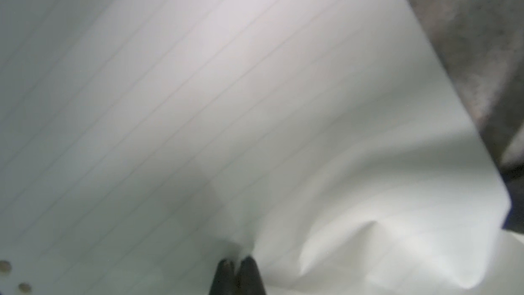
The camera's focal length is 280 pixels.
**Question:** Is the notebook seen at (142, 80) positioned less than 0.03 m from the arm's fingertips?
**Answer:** no

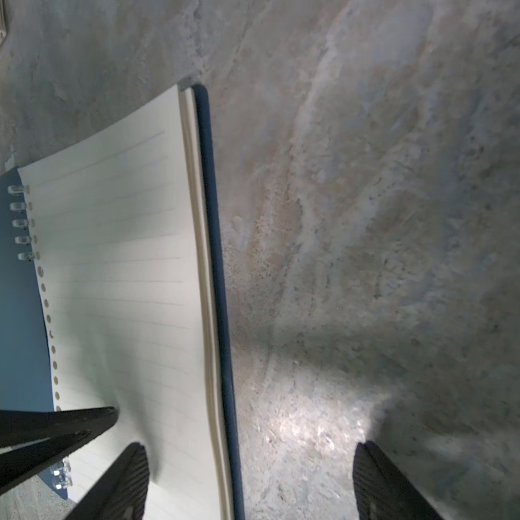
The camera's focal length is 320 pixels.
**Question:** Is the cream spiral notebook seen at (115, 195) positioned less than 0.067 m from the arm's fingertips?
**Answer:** no

